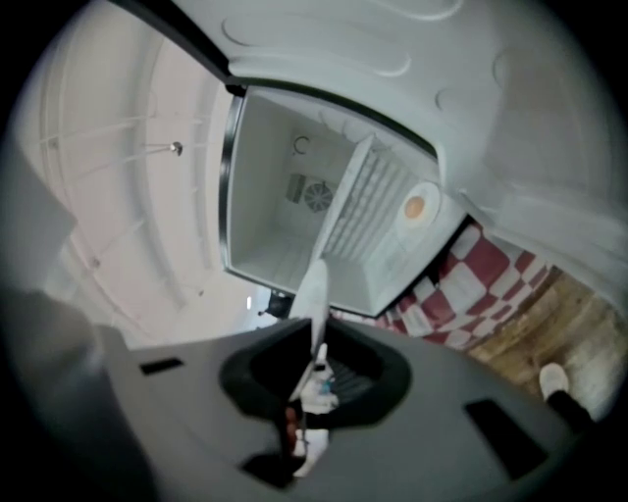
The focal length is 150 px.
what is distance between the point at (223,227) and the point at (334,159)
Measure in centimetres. 32.2 centimetres
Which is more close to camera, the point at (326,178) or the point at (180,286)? The point at (326,178)
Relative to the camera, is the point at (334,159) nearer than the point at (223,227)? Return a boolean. False
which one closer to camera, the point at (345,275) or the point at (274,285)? The point at (274,285)
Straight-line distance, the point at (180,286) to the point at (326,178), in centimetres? 370.5 centimetres
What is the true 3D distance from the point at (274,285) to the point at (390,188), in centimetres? 41.3 centimetres
